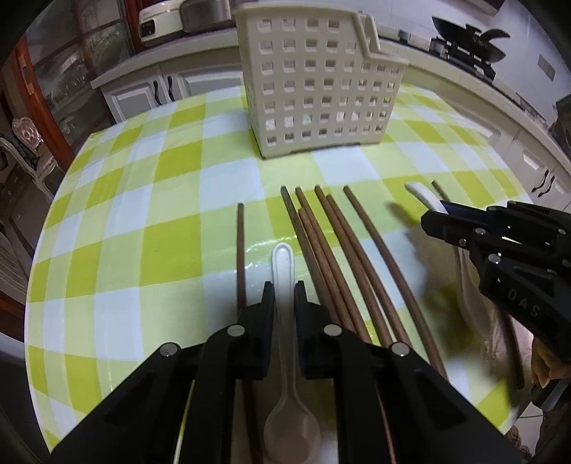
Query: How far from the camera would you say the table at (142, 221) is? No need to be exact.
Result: 0.18 meters.
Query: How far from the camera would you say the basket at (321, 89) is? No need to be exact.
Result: 0.15 meters.
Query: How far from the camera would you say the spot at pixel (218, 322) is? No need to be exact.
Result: 0.13 meters.
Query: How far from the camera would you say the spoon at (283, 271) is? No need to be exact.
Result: 0.14 meters.
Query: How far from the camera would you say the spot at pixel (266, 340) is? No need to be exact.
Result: 0.07 meters.
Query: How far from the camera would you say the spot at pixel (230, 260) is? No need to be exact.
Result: 0.16 meters.
